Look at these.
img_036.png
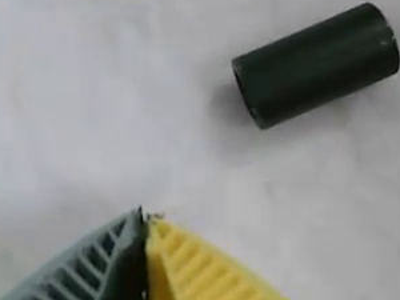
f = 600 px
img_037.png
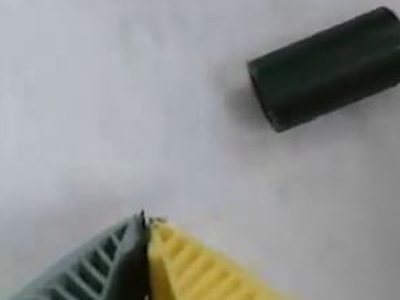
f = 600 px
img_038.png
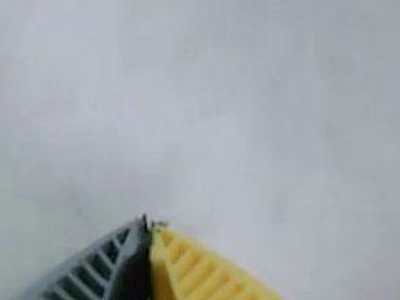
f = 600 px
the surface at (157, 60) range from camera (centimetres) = 15.1
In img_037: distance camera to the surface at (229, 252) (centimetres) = 14.2
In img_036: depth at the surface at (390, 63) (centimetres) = 13.4
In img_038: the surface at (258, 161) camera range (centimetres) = 14.6
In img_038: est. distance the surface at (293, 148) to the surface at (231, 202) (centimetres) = 2.0
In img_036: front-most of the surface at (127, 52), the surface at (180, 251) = surface at (180, 251)
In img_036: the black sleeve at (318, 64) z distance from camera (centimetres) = 13.3
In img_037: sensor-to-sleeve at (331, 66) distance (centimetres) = 13.3
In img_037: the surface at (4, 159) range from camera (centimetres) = 15.0
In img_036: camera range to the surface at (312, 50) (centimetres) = 13.4
